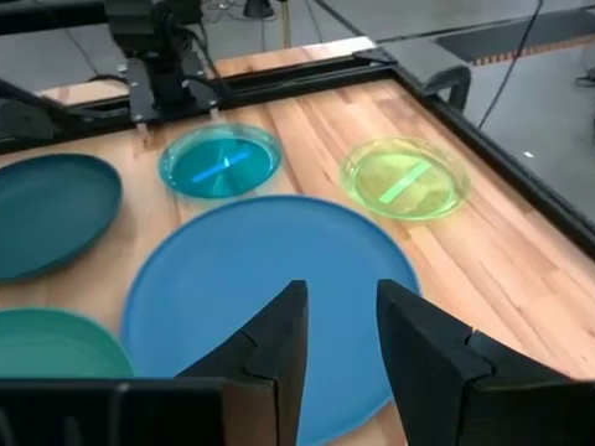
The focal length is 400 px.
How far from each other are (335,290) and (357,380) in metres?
0.088

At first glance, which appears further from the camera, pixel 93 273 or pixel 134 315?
pixel 93 273

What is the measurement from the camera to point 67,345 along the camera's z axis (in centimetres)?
33.9

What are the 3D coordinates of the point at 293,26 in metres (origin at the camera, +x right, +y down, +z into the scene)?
(-0.028, -1.395, 2.849)

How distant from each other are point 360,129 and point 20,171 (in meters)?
0.440

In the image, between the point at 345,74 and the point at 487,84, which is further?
the point at 487,84

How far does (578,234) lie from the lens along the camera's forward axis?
1.339 ft

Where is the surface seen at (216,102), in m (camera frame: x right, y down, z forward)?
(-0.119, -0.179, 0.598)

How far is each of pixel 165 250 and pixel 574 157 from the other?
6.460 ft

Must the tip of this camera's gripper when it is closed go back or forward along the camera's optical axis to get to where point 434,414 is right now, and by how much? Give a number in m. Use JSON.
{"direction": "back", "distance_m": 0.038}

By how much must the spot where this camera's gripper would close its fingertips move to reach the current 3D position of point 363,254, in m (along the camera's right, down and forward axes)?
(0.054, 0.013, 0.295)

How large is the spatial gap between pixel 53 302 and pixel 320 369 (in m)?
0.260

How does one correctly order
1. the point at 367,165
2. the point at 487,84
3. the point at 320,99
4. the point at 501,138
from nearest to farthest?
the point at 367,165 → the point at 320,99 → the point at 501,138 → the point at 487,84

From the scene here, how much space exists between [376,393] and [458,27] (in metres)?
3.089

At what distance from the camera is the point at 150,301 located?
1.214ft

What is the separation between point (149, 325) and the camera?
354 millimetres

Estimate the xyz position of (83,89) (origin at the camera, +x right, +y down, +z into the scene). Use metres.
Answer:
(-0.356, -0.222, 0.676)

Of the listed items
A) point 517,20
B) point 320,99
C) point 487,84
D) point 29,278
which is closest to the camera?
point 29,278

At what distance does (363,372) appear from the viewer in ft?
1.047

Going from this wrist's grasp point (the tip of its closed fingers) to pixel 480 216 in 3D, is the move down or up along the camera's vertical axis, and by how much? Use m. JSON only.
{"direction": "up", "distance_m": 0.027}

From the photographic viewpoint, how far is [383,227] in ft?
1.437

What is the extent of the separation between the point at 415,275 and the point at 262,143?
0.279m

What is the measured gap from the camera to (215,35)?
278.9cm

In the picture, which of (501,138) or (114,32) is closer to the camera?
(114,32)

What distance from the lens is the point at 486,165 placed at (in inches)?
19.96

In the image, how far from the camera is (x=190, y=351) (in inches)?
13.30

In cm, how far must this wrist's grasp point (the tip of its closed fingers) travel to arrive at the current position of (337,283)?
27.7
